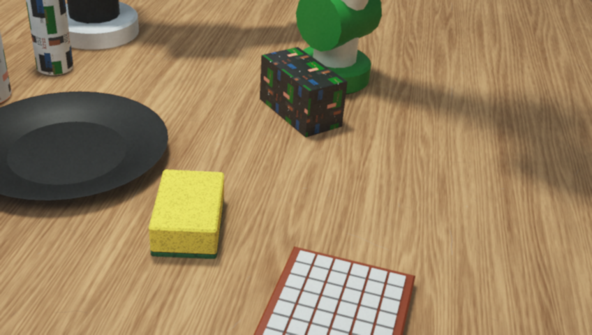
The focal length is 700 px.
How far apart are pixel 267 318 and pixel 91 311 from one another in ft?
0.55

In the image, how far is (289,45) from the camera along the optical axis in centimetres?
118.7

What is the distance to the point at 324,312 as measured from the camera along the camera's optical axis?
2.165 ft

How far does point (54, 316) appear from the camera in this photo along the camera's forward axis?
0.66 m

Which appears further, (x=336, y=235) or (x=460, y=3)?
(x=460, y=3)

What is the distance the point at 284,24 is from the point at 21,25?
0.45 metres

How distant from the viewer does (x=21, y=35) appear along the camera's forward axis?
1150 mm

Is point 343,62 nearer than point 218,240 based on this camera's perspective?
No

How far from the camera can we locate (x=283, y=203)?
0.82 meters

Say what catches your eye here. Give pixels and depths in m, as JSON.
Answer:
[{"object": "sponge", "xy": [187, 215], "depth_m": 0.731}, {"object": "plate", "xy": [76, 144], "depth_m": 0.888}, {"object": "box", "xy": [302, 91], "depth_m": 0.918}]

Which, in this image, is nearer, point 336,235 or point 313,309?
point 313,309

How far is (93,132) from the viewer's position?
0.91 meters

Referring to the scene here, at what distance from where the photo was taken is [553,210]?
84.6 centimetres

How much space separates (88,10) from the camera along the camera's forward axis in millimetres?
1109

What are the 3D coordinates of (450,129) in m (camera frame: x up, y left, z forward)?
(0.054, -0.218, 0.989)

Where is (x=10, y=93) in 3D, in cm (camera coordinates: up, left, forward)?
(10.4, 39.8, 97.7)

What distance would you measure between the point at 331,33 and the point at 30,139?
1.412ft

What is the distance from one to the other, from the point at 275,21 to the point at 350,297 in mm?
709
